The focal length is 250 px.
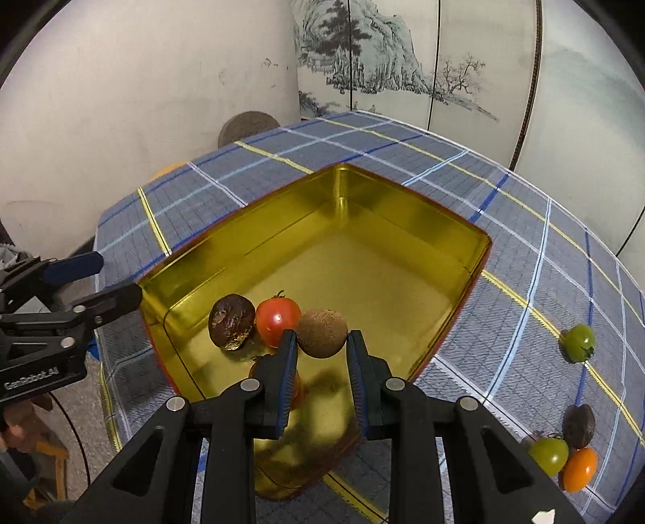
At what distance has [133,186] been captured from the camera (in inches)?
45.72

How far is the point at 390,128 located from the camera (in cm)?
47.7

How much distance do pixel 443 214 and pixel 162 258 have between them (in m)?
0.292

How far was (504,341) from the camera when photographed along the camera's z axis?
160mm

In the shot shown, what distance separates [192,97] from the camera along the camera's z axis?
1.063 m

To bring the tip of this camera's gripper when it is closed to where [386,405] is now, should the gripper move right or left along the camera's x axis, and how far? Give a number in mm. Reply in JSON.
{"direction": "right", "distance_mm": 20}

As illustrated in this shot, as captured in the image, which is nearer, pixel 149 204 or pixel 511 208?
pixel 511 208

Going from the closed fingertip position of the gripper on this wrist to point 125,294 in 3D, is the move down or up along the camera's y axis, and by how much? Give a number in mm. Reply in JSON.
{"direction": "up", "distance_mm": 24}

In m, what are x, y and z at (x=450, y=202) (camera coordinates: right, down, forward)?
(0.171, -0.093, 0.283)

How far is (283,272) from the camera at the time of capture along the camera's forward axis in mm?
215

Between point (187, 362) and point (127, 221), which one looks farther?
point (127, 221)

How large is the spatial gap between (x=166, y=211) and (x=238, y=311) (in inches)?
9.61

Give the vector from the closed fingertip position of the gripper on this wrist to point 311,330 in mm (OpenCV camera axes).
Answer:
(-5, -11, -18)

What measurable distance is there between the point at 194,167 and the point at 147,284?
322mm

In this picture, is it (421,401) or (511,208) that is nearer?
(421,401)

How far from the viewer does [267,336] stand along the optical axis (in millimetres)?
157

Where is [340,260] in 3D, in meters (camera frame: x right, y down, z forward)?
(0.018, -0.012, 0.221)

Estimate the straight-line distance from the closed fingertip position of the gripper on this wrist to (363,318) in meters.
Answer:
0.064

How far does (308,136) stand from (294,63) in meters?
1.461

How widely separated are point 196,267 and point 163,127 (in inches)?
58.59

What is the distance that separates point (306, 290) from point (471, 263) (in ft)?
0.511

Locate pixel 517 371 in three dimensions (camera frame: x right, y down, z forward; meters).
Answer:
(0.160, 0.079, 0.142)

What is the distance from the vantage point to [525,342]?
0.511ft

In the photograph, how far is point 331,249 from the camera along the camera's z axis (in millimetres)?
230

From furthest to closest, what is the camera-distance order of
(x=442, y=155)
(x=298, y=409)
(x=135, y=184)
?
(x=135, y=184), (x=442, y=155), (x=298, y=409)

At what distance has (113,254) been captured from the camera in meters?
0.247

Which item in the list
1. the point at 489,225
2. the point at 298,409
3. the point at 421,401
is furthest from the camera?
the point at 489,225
